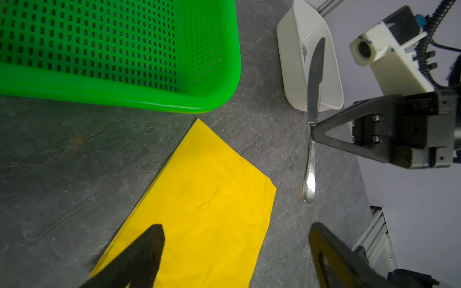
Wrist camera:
Q: Does a 0.2m forward stroke of the gripper carry the fingertips past the matt yellow paper napkin near [209, 197]?
A: yep
Q: To narrow the gripper's gap from the green basket near [146, 54], is a move to the left or to the right needed?
A: left
Q: Is it necessary for the matt yellow paper napkin near [209, 197] to move right to become aligned with the motionless gripper?
A: yep
Q: Tell me whether the matt yellow paper napkin near [209, 197] needs to go down or up in the image to reach the green basket near [146, 54].
A: up
